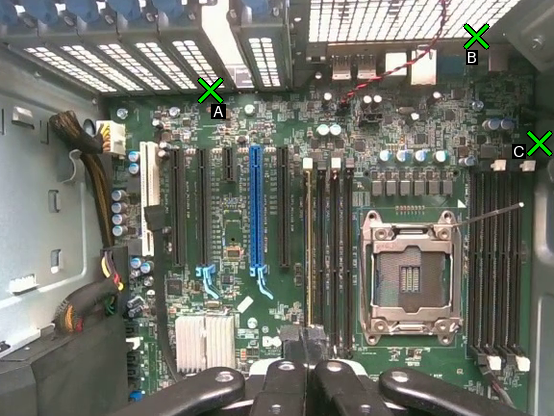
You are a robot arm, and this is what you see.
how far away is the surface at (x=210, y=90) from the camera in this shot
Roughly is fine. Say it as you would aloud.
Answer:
twenty-nine centimetres
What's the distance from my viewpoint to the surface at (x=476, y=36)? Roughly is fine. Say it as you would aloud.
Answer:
twenty-four centimetres
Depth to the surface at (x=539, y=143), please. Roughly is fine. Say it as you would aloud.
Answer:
twenty-eight centimetres
